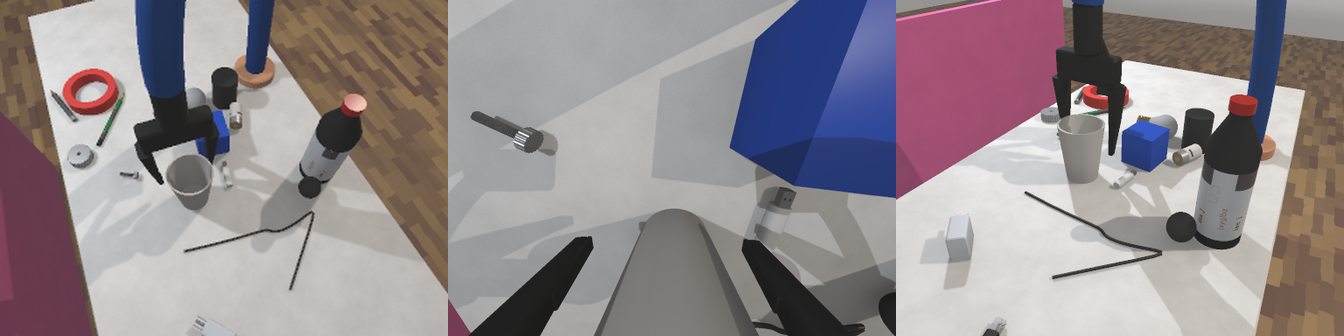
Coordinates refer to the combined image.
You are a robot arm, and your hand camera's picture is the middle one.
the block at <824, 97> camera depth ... 4.3cm
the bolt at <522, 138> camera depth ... 9.0cm
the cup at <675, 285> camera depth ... 5.9cm
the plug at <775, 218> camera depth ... 11.0cm
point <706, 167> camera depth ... 11.0cm
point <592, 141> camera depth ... 10.4cm
